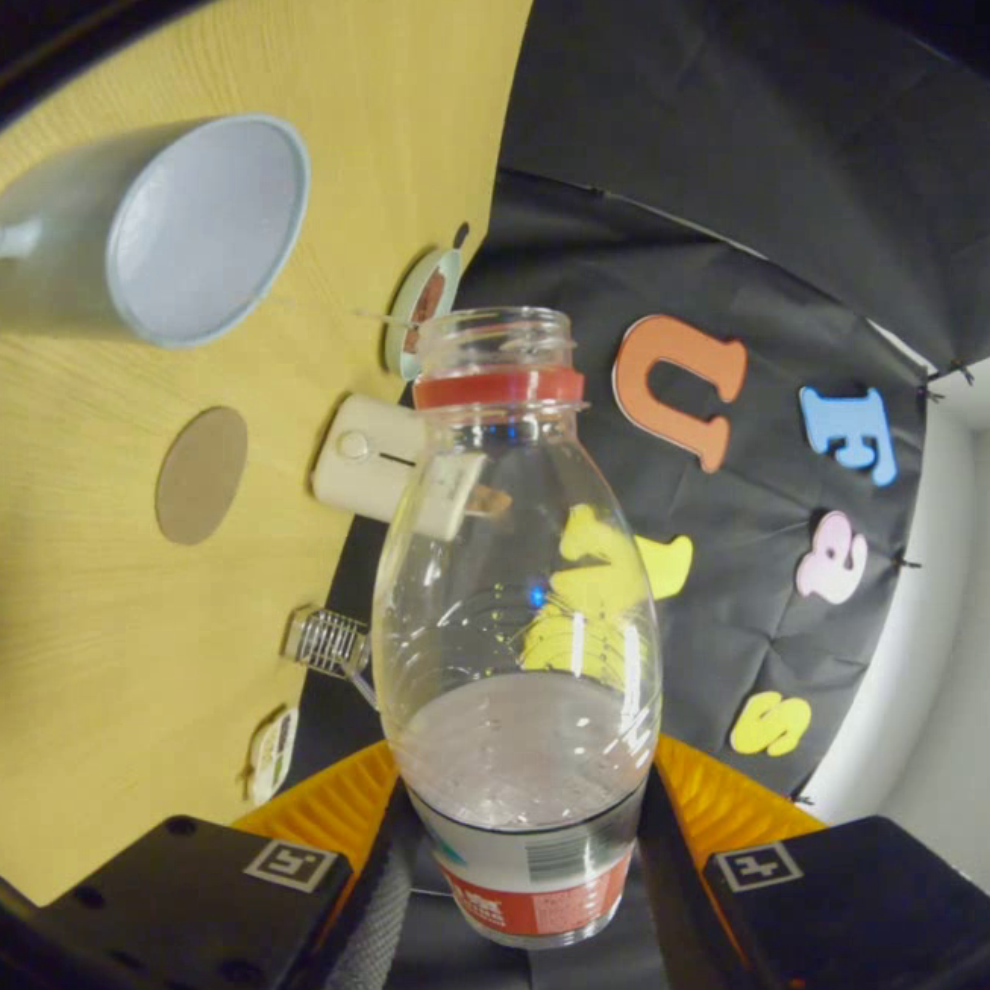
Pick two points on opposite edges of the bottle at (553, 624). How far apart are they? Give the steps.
Physical size ≈ 5.9 cm
Edge pixels: (367, 645), (655, 613)
Apparent size = √((655 - 367)² + (645 - 613)²) = 290 px
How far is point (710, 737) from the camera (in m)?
1.058
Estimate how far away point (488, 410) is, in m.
0.086
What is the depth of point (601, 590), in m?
0.089
